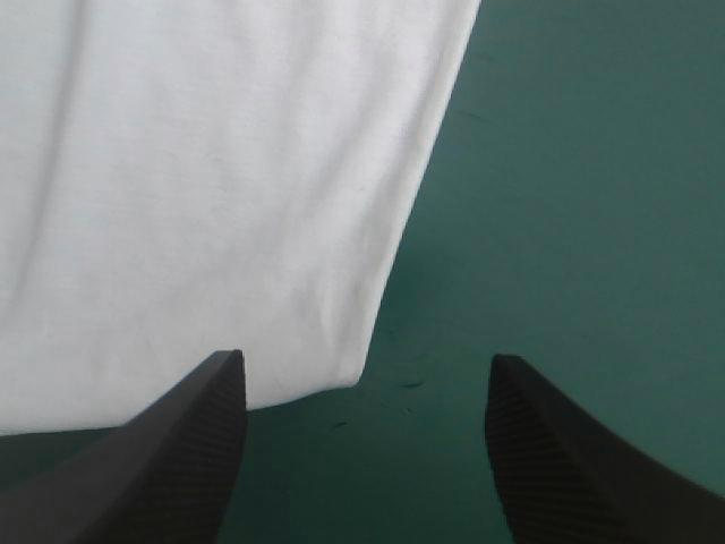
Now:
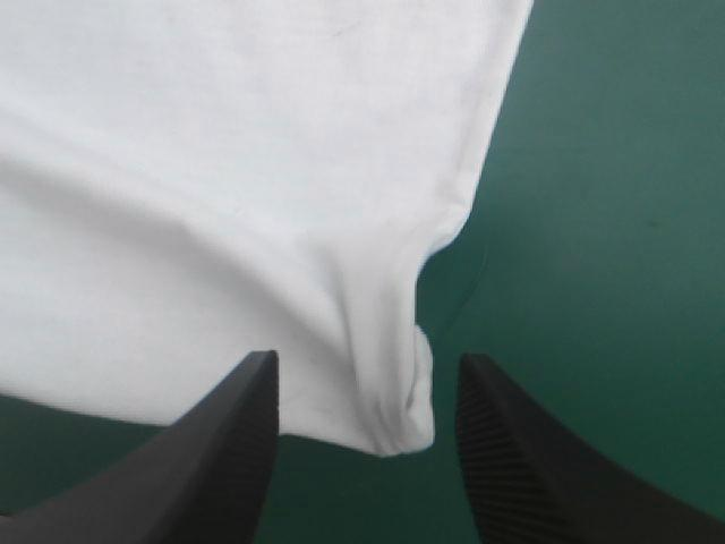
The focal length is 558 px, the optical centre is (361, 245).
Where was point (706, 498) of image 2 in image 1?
out of view
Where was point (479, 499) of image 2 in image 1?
on the gripper
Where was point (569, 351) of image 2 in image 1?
out of view
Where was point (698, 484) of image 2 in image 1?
out of view
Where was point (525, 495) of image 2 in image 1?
on the gripper
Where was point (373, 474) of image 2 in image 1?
out of view
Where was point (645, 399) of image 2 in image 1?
out of view
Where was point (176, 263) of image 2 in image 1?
hidden
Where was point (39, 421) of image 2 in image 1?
out of view
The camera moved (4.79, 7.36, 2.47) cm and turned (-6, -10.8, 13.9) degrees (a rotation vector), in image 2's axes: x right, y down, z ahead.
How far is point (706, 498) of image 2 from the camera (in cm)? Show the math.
In image 1: out of view, so can't triangulate
Estimated depth ~ 21.2 cm
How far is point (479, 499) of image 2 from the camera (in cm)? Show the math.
In image 1: it moves with the camera, so can't triangulate
Estimated depth ~ 10.3 cm
